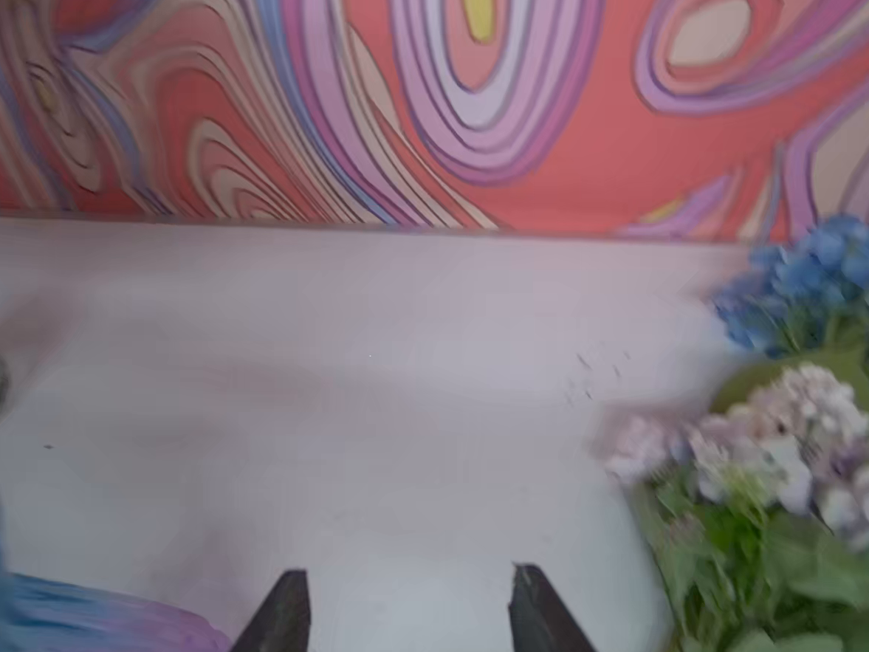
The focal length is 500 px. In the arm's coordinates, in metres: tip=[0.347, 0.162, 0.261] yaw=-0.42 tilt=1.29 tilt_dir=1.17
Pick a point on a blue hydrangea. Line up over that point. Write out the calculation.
Blue hydrangea: at (855, 291)
Spot straight below the gripper: below the picture
Offset right in the picture ≈ 0.306 m
Offset up in the picture ≈ 0.224 m
Picture right, in the arm's axes = (cos(yaw), sin(yaw)) = (cos(-0.42), sin(-0.42)) = (0.913, -0.408)
Picture up, in the arm's axes = (-sin(yaw), cos(yaw)) = (0.408, 0.913)
Move = offset right * picture right + offset up * picture up = 0.306 * (0.913, -0.408) + 0.224 * (0.408, 0.913) = (0.371, 0.080) m
New position = tip + move = (0.347, 0.162) + (0.371, 0.080) = (0.718, 0.242) m
Length of the move = sqrt(0.371^2 + 0.080^2) = 0.380 m
Lined up to begin with (within 0.02 m)? 0.380 >= 0.02, so no
